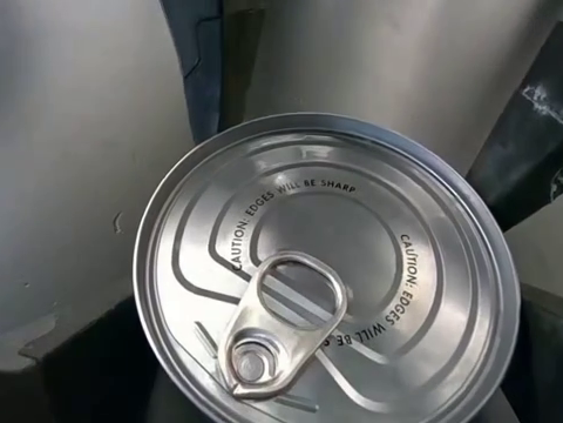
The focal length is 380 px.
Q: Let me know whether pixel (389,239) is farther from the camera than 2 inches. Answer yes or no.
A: Yes.
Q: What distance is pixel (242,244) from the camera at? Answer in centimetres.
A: 8.1 centimetres.
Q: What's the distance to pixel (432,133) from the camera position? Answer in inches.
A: 5.8 inches.
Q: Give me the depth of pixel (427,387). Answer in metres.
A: 0.069 metres.
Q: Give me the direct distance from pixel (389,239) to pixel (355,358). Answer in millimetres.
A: 26 millimetres.
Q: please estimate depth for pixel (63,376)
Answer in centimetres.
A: 6.1 centimetres.
